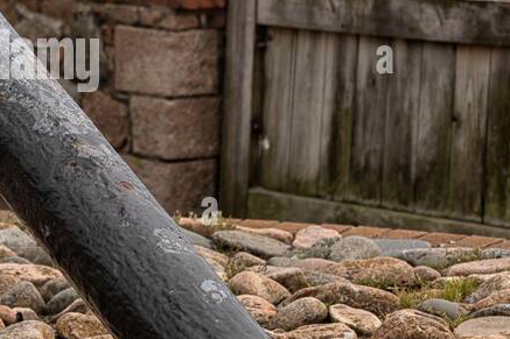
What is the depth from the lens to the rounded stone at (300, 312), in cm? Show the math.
Edge pixels: (266, 326), (327, 309)
True span parallel to the image plane ≈ 13.0 cm
Apparent span = √((327 − 266)² + (326 − 309)²) = 63 px
Focal length ≈ 1710 px
Depth = focal length × true span ÷ apparent span = 1710 × 13.0 ÷ 63 = 352.9 cm
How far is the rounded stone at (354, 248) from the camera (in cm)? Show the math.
Edge pixels: (328, 257), (379, 251)
True span parallel to the image plane ≈ 12.7 cm
Apparent span = √((379 − 328)² + (257 − 251)²) = 51 px
Depth = focal length × true span ÷ apparent span = 1710 × 12.7 ÷ 51 = 425.8 cm
